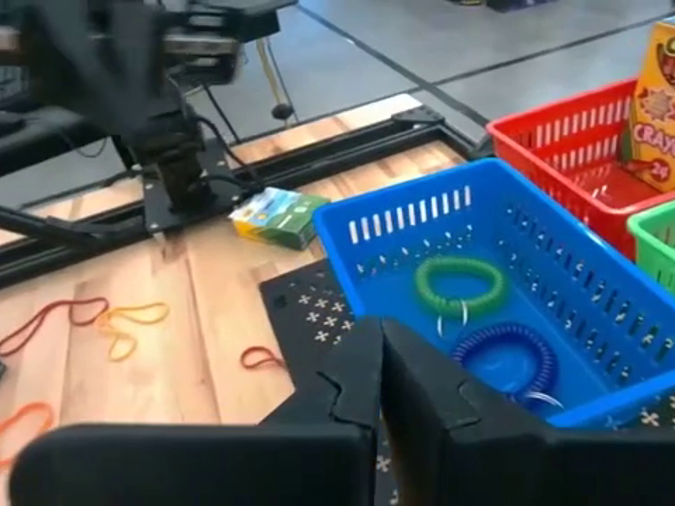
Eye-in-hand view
1. Depth of the spot at (350, 85) from the viewer?
Approximately 314.1 cm.
2. Depth of the spot at (336, 44) from the viewer?
Approximately 389.6 cm.
3. Depth of the spot at (453, 371) from the viewer?
Approximately 7.5 cm.
4. Depth of the spot at (658, 294) from the viewer?
Approximately 16.9 cm.
5. Depth of the spot at (151, 182) from the viewer?
Approximately 66.2 cm.
6. Depth of the spot at (422, 291) from the viewer?
Approximately 25.0 cm.
